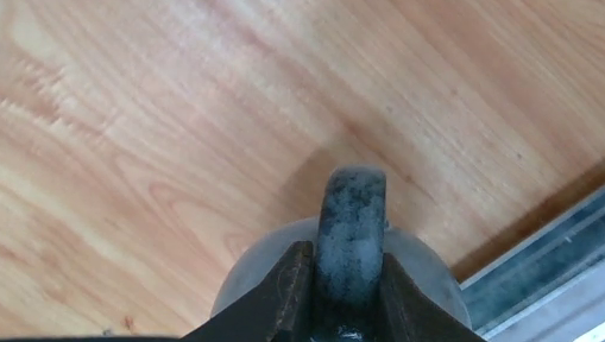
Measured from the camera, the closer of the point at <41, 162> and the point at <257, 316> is the point at <257, 316>.
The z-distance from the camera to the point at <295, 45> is 0.21 m.
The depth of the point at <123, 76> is 0.23 m.
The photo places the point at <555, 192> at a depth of 0.23 m.
